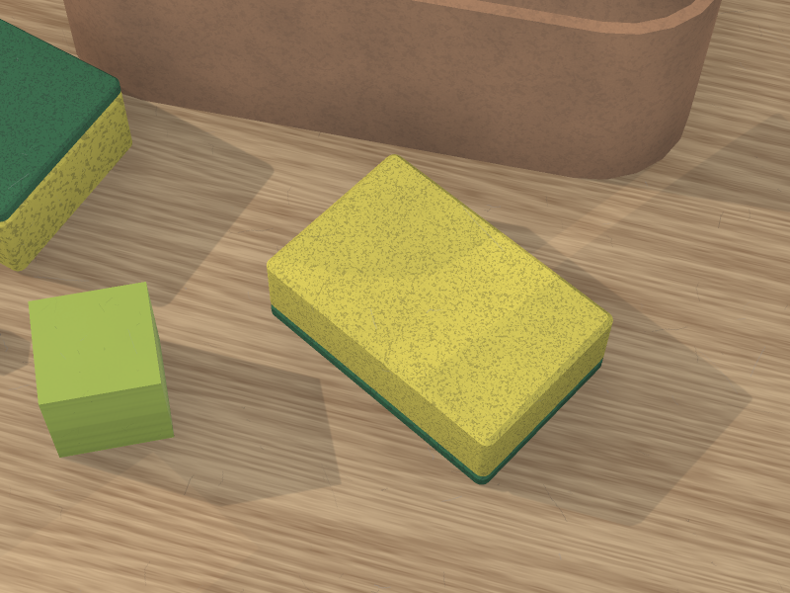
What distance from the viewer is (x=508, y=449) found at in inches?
20.90

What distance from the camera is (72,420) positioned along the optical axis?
521 mm

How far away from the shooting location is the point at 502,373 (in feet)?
1.717

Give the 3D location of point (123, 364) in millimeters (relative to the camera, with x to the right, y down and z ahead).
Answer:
(-90, 23, 516)

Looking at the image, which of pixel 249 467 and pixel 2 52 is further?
pixel 2 52

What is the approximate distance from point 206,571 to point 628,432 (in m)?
0.156

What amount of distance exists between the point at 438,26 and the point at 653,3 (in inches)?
5.55

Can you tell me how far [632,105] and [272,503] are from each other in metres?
0.196

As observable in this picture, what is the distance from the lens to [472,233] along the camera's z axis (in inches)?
21.75

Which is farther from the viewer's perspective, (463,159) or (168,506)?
(463,159)

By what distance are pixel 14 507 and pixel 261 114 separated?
0.185 meters

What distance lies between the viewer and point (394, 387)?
21.02 inches

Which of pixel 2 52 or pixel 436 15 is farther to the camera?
pixel 2 52

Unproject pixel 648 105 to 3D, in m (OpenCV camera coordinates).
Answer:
(0.094, -0.071, 0.572)

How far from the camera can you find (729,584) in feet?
1.710

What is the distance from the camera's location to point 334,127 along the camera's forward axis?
61.3 centimetres

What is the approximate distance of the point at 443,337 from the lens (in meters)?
0.530
